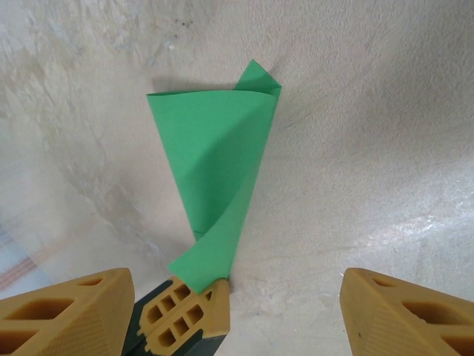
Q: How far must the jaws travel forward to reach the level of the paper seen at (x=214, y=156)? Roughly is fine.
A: About 8cm
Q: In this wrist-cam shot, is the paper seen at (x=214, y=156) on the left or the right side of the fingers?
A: Left
